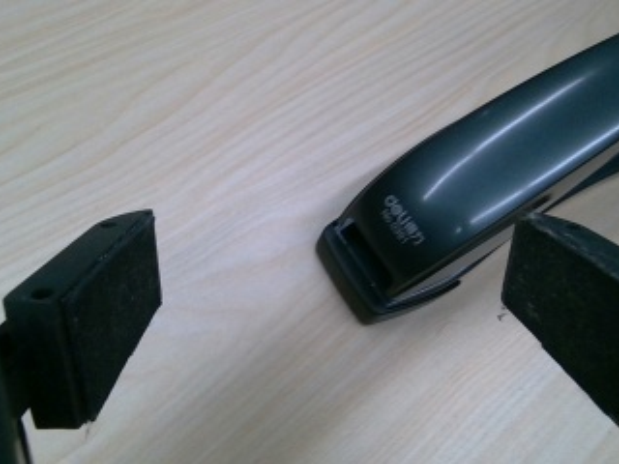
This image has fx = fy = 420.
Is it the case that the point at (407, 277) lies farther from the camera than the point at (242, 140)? No
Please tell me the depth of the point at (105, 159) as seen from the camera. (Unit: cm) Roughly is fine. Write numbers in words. Twenty centimetres
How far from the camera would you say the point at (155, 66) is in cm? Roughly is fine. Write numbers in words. Twenty-three centimetres
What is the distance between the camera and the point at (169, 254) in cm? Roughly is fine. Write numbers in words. Nineteen centimetres
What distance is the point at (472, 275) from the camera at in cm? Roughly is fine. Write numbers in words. Twenty centimetres
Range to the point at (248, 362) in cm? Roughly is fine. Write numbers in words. Seventeen centimetres
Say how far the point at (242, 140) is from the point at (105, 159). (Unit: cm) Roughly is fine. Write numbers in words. Seven centimetres
